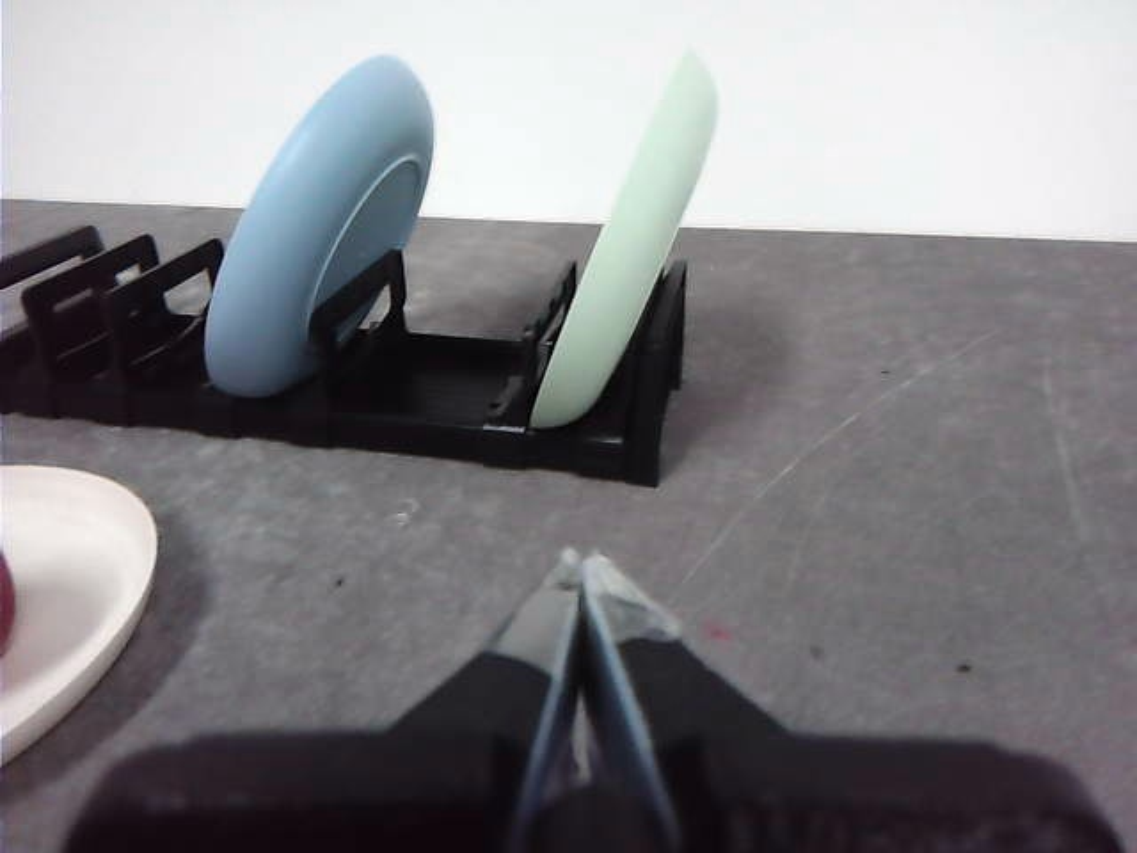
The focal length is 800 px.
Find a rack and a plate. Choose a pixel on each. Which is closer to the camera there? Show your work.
Rack: at (480, 395), depth ≈ 47.5 cm
Plate: at (338, 199), depth ≈ 36.1 cm
Compare the depths: 36.1 < 47.5
Closer: plate
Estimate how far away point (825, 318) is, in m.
0.575
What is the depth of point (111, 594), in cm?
32.9
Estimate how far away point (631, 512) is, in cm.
38.4
